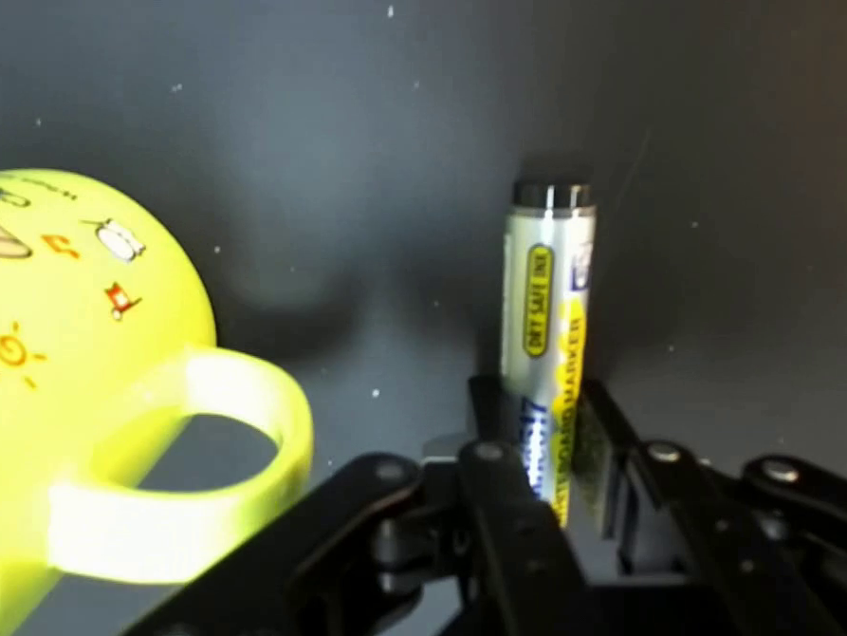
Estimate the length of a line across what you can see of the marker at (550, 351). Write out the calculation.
True size ≈ 1.8 cm
Opposite edges: (501, 347), (583, 354)
Size in the image = √((583 − 501)² + (354 − 347)²) = 82 px
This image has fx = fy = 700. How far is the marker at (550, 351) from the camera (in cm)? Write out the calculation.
Distance = focal length × true size ÷ size in the image = 700 × 1.8 ÷ 82 = 15.4 cm
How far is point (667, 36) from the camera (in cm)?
14.8
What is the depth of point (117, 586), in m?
0.22
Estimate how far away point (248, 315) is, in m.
0.18
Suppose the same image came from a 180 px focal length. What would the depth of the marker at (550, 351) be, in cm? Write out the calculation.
Distance = focal length × true size ÷ size in the image = 180 × 1.8 ÷ 82 = 4.0 cm
